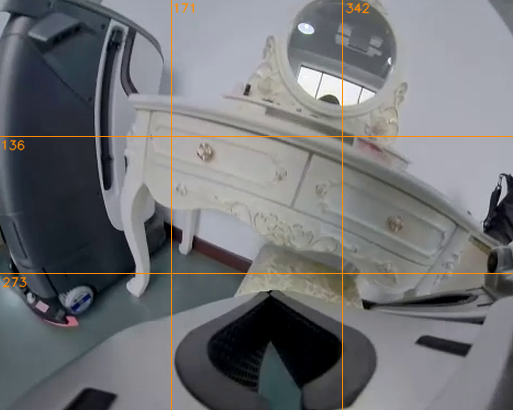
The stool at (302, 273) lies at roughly 44 cm from the camera.
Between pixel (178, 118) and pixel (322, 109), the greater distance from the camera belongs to pixel (322, 109).
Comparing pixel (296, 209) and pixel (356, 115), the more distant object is pixel (356, 115).
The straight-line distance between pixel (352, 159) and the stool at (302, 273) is 33 cm.
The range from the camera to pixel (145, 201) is 48 cm.
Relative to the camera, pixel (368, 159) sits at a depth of 25 cm.
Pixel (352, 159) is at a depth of 27 cm.
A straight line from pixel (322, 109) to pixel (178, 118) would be 53 cm long.
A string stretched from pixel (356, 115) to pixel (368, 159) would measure 45 cm.
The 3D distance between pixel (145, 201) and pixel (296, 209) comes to 46 cm.
